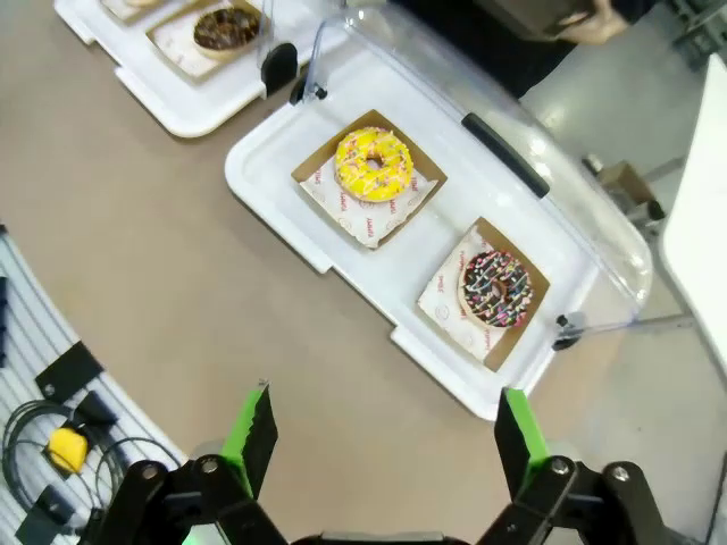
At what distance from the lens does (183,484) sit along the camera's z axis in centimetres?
9.0

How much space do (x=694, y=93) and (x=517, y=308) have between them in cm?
355.6

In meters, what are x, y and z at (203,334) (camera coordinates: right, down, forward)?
(-0.176, 0.059, 0.425)

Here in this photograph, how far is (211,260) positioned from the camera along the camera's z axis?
441 mm

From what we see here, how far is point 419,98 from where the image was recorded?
0.525 metres

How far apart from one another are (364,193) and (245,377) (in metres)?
0.244

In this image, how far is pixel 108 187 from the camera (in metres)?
0.427

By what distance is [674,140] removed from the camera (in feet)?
6.880

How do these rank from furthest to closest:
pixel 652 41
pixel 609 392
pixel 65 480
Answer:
pixel 652 41, pixel 609 392, pixel 65 480

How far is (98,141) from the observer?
0.432 m

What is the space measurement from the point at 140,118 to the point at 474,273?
463 millimetres

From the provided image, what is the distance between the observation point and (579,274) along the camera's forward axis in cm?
53.4

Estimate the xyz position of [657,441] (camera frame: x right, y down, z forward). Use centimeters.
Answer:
(140.7, 77.1, 151.1)

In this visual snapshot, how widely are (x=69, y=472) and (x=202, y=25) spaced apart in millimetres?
674

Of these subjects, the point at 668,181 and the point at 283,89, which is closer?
the point at 283,89

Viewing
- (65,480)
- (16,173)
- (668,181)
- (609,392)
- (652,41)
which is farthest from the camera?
(652,41)

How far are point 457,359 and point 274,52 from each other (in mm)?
416

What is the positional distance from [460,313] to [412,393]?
10.7 centimetres

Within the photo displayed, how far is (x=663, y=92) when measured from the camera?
2.190 metres

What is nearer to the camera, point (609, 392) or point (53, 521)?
point (53, 521)

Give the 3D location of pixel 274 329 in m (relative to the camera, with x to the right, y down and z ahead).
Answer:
(-0.099, 0.054, 0.443)

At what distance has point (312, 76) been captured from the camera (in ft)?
1.379

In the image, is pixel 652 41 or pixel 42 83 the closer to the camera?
pixel 42 83
